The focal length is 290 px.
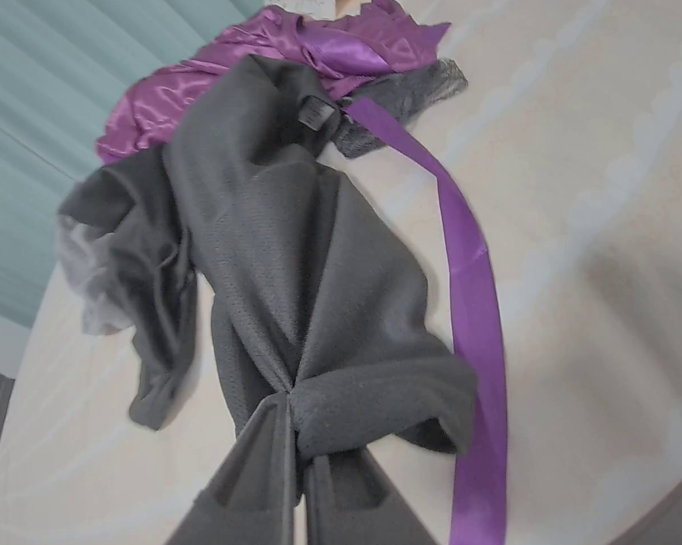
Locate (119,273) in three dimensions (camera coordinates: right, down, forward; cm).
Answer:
(-18.6, 0.4, 20.4)

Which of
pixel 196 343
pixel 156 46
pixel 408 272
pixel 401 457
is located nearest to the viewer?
pixel 401 457

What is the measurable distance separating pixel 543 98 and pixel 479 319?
123 millimetres

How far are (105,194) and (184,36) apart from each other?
1262 mm

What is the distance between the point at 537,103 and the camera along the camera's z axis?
0.127 meters

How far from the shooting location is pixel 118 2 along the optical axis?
26.29 inches

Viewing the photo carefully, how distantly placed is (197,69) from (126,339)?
0.295m

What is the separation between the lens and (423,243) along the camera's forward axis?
134 mm

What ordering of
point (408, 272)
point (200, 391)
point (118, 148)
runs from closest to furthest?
point (408, 272)
point (200, 391)
point (118, 148)

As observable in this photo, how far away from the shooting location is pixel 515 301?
0.338 feet

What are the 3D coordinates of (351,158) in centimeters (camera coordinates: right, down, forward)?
(0.8, -7.5, 18.5)

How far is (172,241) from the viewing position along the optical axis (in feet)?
0.688

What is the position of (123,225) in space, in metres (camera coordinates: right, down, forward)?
(-0.186, -0.038, 0.207)

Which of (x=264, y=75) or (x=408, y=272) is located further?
(x=264, y=75)

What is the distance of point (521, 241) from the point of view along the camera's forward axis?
11.0 cm

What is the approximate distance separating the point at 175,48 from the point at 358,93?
1319 mm

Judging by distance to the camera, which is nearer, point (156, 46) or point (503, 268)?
point (503, 268)

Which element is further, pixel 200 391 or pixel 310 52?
pixel 310 52

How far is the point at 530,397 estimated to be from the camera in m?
0.088

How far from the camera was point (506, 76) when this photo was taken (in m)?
0.144

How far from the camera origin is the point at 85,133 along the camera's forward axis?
0.977m

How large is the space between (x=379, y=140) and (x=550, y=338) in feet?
0.455

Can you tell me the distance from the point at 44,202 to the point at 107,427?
1.745 metres
